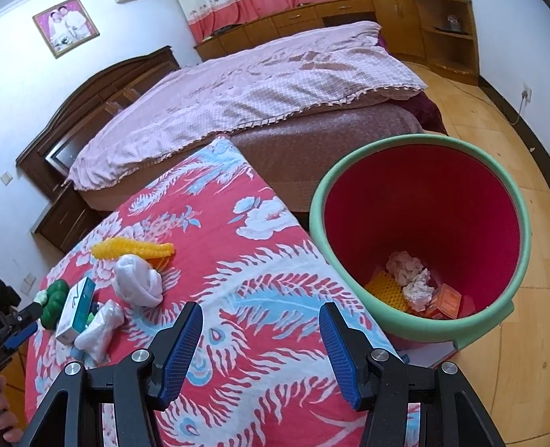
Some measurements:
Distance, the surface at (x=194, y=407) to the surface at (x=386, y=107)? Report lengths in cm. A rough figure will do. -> 64 cm
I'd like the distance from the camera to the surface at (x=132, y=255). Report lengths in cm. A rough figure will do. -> 20 cm
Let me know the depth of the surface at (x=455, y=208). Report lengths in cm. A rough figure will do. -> 28 cm
